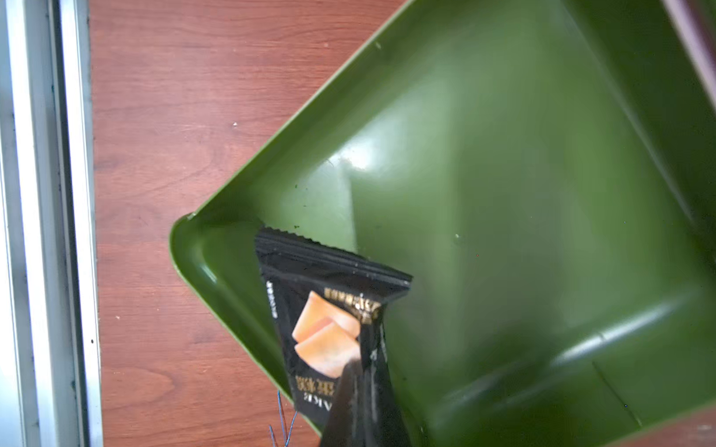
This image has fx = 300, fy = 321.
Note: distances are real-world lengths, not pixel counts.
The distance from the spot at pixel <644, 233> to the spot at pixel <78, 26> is 35.8 cm.
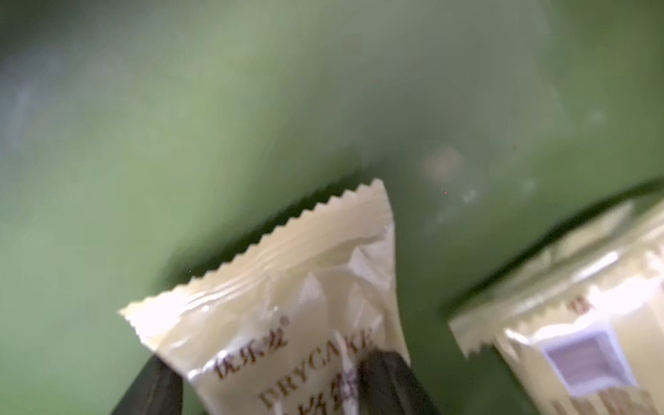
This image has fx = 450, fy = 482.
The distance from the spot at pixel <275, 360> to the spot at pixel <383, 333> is 2.2 cm.
